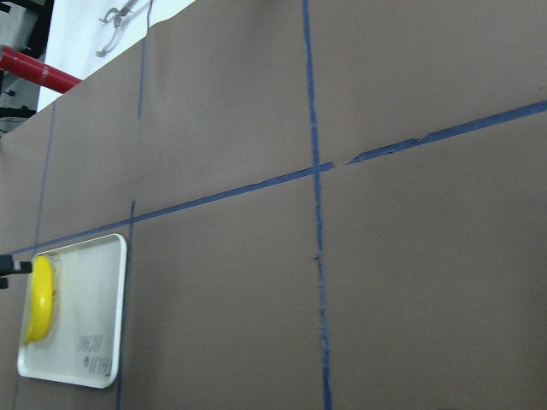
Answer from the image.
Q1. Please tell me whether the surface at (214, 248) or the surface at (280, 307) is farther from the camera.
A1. surface at (214, 248)

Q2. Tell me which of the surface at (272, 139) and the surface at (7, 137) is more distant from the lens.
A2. surface at (7, 137)

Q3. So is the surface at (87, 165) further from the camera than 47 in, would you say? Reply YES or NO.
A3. NO

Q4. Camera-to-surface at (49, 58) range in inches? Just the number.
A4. 56.2

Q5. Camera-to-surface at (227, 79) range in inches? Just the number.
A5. 25.3

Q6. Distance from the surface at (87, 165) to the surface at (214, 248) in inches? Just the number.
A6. 18.5

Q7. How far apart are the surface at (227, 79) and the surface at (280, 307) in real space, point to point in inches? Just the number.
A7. 14.7

